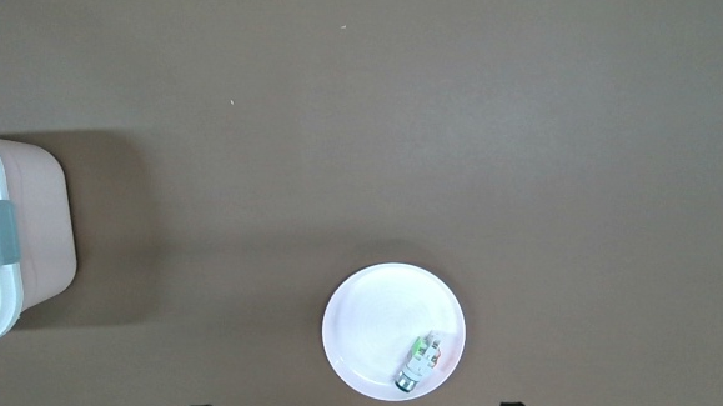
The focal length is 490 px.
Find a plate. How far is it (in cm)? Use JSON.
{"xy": [390, 304], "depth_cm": 62.9}
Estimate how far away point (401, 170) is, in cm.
61.1
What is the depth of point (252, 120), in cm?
60.7
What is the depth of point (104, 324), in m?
0.645
